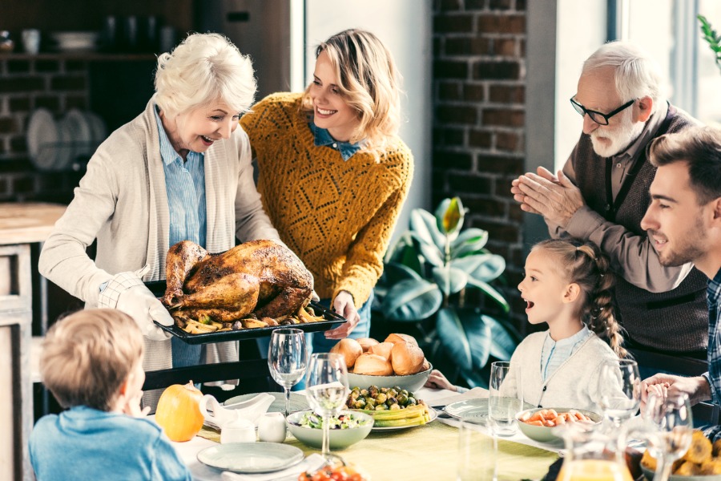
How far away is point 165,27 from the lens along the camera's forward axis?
14.5ft

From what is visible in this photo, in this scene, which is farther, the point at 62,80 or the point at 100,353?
the point at 62,80

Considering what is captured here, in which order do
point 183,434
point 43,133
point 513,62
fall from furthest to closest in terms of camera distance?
1. point 43,133
2. point 513,62
3. point 183,434

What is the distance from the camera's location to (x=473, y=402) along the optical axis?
211 centimetres

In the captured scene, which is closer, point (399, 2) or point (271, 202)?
point (271, 202)

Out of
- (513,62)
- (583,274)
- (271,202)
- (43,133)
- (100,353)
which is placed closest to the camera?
(100,353)

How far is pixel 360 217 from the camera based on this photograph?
2.75m

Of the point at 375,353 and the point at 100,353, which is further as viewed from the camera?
the point at 375,353

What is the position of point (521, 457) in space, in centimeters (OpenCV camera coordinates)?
(31, 42, 182)

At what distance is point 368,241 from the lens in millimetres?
2781

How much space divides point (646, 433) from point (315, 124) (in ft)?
4.70

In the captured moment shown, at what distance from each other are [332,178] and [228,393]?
2.29 ft

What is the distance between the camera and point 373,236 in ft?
9.14

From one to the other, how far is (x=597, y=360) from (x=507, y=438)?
0.37 m

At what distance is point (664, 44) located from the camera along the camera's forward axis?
3758mm

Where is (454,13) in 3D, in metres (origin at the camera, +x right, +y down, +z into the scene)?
(0.40, -0.97, 4.05)

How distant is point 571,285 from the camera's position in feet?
7.54

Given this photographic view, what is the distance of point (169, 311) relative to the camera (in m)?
2.13

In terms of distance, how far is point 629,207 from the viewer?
2396 mm

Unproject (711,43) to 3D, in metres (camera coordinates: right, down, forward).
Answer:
(1.15, -0.65, 3.12)

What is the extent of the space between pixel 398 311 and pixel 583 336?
1378 mm

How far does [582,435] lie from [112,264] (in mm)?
1503

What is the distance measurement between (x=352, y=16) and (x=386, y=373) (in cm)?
212
